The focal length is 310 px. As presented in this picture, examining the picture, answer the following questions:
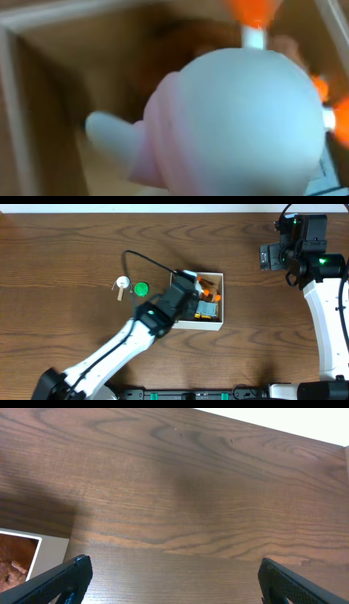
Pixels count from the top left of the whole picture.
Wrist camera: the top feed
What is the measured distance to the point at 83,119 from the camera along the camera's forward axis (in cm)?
25.3

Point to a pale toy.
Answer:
(241, 127)

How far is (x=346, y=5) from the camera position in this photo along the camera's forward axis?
297 mm

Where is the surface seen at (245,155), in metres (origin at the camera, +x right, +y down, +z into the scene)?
(0.019, 0.016, 0.082)

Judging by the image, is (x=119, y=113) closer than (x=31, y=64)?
No

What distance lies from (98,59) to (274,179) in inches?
7.23

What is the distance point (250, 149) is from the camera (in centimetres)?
8.3

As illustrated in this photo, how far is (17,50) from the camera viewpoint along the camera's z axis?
0.175 meters

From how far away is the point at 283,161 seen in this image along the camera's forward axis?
8.1 centimetres

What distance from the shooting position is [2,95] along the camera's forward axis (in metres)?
0.259

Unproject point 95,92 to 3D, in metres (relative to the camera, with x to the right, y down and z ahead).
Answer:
(-0.063, -0.005, 0.259)

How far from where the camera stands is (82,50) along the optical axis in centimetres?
21.7

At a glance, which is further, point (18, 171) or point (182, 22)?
point (18, 171)

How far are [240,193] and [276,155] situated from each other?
14mm

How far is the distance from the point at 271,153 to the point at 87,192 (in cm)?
18.8

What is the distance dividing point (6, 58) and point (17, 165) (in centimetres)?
11.0

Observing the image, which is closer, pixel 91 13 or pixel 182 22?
pixel 91 13

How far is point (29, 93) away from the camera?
17.6 cm
